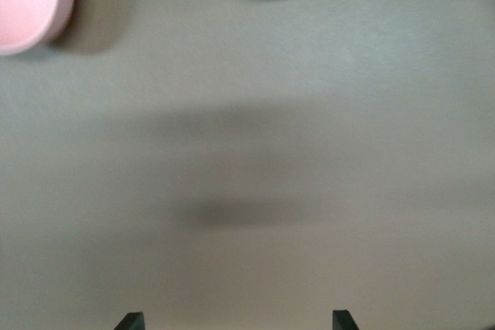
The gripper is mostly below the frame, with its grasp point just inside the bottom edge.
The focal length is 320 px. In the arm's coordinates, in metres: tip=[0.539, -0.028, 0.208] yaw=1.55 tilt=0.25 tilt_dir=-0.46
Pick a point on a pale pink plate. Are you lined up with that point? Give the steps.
Pale pink plate: pixel (27, 24)
Where the gripper would land: (269, 189)
Error right in the picture ~ -0.240 m
Error up in the picture ~ 0.172 m
Picture right, in the arm's axes = (cos(yaw), sin(yaw)) = (cos(1.55), sin(1.55)) = (0.021, 1.000)
Picture up, in the arm's axes = (-sin(yaw), cos(yaw)) = (-1.000, 0.021)
Move = error right * picture right + error up * picture up = -0.240 * (0.021, 1.000) + 0.172 * (-1.000, 0.021) = (-0.177, -0.236) m
Goal = tip + move = (0.539, -0.028) + (-0.177, -0.236) = (0.362, -0.264) m
Distance to move = sqrt((-0.177)**2 + (-0.236)**2) = 0.295 m
Lined up (within 0.02 m)? 0.295 >= 0.02, so no
